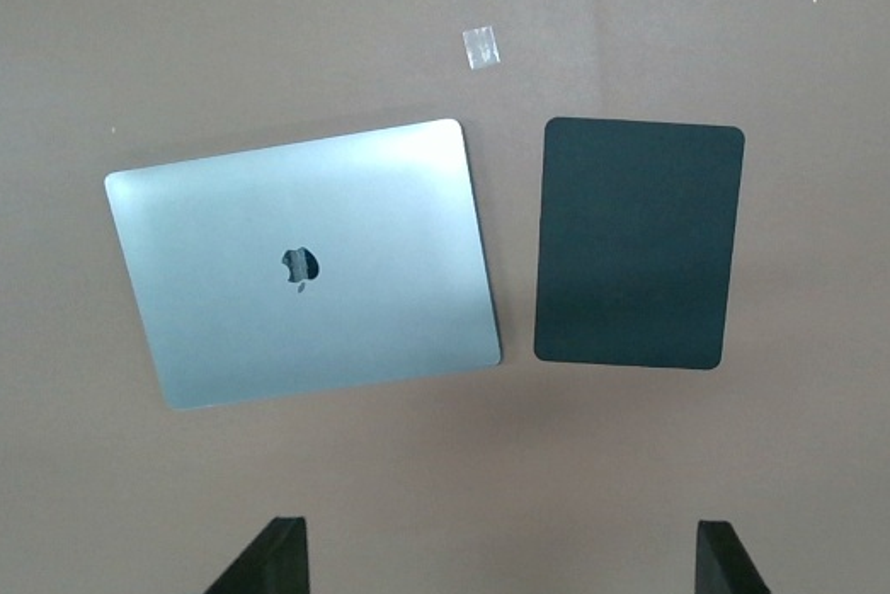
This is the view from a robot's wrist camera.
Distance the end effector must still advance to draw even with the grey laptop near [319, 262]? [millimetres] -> Looks like 392 millimetres.
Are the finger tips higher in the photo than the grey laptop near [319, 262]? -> No.
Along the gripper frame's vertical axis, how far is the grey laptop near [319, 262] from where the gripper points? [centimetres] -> It's 4.8 centimetres up in the gripper's frame.
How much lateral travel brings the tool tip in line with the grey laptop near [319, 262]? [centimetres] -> 17.9 centimetres to the left, approximately.
